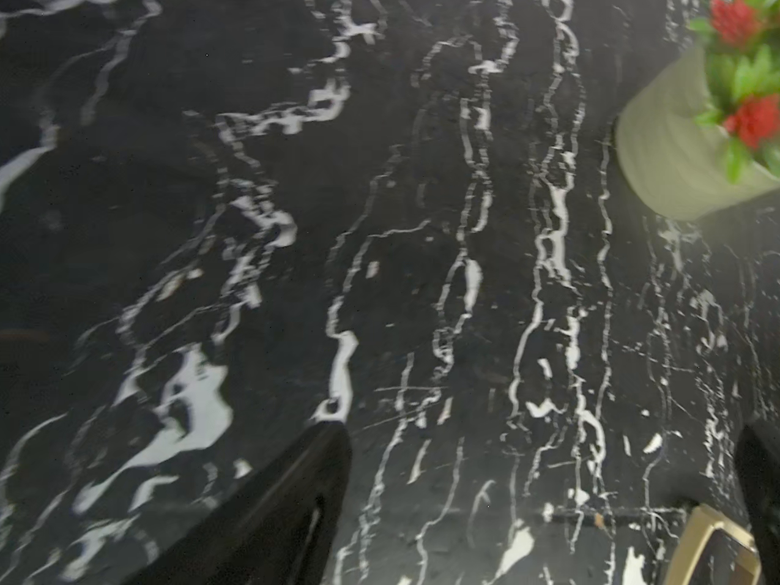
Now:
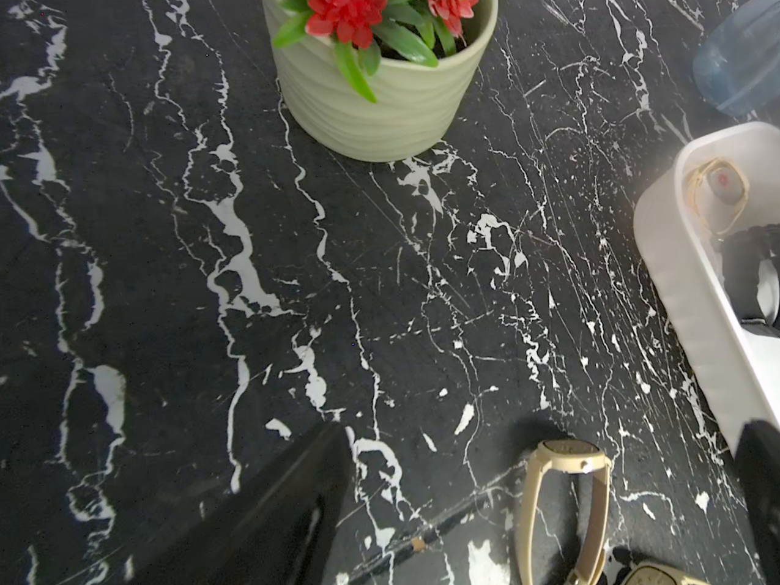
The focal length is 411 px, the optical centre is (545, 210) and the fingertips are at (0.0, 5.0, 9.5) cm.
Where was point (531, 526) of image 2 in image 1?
[689, 572]
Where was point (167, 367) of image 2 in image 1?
[503, 283]
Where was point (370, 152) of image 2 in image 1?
[656, 203]
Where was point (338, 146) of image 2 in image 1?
[641, 189]
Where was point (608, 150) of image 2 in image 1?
out of view
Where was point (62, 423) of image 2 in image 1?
[446, 284]
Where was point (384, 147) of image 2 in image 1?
[668, 205]
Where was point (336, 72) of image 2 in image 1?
[709, 152]
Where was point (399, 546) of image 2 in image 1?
[587, 512]
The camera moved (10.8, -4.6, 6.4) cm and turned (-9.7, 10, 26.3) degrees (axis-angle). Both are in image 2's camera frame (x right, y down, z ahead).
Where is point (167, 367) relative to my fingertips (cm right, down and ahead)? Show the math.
Same point in image 1: (503, 283)
Lens distortion: small
Without the rotation = (503, 283) rotated by (9.7, -10, -26.3) degrees = (454, 243)
Shift in x = 454 − 167 = 287 px
Pixels from centre = 454 − 545 = -91 px
Depth = (focal length × move right − pixels from centre × move ahead) ÷ shift = (411 × 10.8 − (-91) × 6.4) ÷ 287 = (4438.8 − (-582.4)) ÷ 287 = 5021.2 ÷ 287 = 17.5 cm
Right of the camera ≈ -16.1 cm
Down from the camera ≈ 6.3 cm
From the fingertips = (right, down, depth) − fingertips = (-16.1, 6.3, 17.5) − (0.0, 5.0, 9.5) = (-16.1, 1.3, 8.0) cm
If I closed now, would that point be between the fingertips? no
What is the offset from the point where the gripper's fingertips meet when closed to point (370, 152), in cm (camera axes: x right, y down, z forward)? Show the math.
Same point in image 1: (656, 203)
Lens distortion: small
Without the rotation = (656, 203) rotated by (9.7, -10, -26.3) degrees = (556, 103)
Shift in x = 556 − 370 = 186 px
Pixels from centre = 556 − 545 = 11 px
Depth = (focal length × move right − pixels from centre × move ahead) ÷ shift = (411 × 10.8 − 11 × 6.4) ÷ 186 = (4438.8 − 70.4) ÷ 186 = 4368.4 ÷ 186 = 23.5 cm
Right of the camera ≈ -10.0 cm
Down from the camera ≈ -3.1 cm
From the fingertips = (right, down, depth) − fingertips = (-10.0, -3.1, 23.5) − (0.0, 5.0, 9.5) = (-10.0, -8.1, 14.0) cm
If I closed now, would that point be between the fingertips? no
